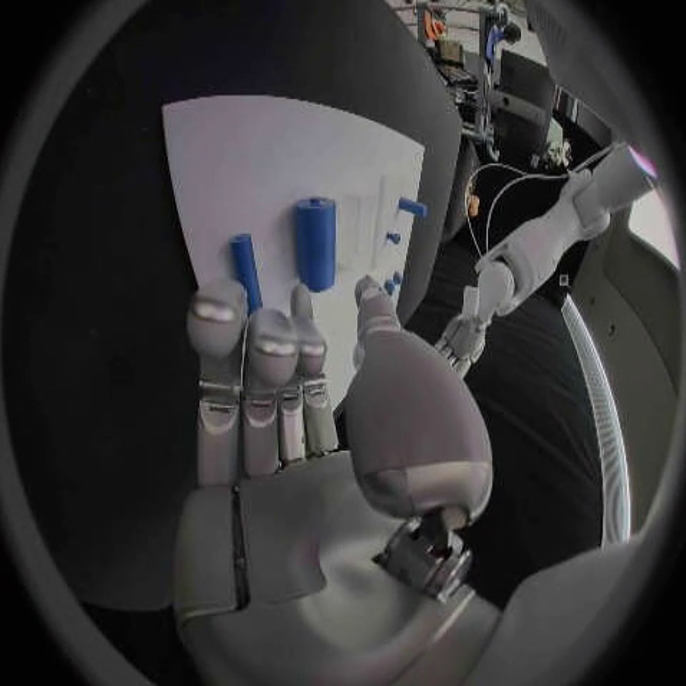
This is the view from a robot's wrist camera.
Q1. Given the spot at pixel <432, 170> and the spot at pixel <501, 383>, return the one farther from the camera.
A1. The spot at pixel <501, 383>

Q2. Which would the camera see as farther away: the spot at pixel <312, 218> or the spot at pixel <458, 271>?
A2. The spot at pixel <458, 271>

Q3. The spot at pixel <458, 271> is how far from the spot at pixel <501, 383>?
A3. Approximately 121.0 centimetres

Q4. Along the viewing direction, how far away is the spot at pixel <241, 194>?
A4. Approximately 10.1 centimetres

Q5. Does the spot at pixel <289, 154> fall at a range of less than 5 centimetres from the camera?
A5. No

